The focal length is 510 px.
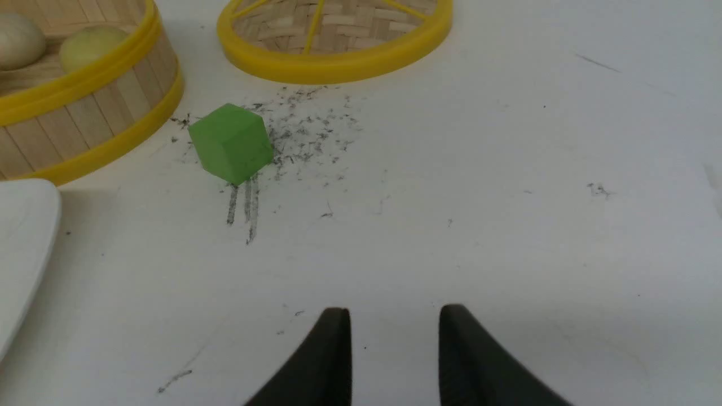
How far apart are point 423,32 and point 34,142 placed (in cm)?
30.0

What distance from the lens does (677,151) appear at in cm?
32.4

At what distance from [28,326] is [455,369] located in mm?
258

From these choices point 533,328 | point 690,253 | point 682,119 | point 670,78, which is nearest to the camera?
point 533,328

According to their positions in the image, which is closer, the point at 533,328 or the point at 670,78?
the point at 533,328

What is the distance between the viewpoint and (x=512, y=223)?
29.1cm

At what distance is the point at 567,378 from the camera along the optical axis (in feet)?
0.730

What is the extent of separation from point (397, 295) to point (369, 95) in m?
0.197

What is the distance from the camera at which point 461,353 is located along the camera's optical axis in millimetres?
91

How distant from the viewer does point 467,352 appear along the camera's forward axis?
3.60 inches

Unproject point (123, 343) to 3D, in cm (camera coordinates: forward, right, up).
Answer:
(25.3, -12.2, -6.4)

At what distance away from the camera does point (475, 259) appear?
274 millimetres

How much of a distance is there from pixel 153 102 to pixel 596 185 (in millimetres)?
313

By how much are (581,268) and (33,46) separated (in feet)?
1.505

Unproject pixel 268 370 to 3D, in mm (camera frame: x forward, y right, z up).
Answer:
(236, -47, -73)

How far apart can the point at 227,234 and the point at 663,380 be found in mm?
233

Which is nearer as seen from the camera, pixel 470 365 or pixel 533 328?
pixel 470 365

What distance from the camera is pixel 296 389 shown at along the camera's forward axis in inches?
3.19

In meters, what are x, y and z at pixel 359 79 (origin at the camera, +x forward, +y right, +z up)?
(0.420, -0.010, 0.109)

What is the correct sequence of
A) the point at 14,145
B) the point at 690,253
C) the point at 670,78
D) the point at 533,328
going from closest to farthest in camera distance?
the point at 533,328 → the point at 690,253 → the point at 14,145 → the point at 670,78

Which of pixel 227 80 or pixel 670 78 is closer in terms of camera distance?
pixel 670 78

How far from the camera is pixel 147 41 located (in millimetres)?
370

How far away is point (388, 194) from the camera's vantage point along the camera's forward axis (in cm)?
31.7
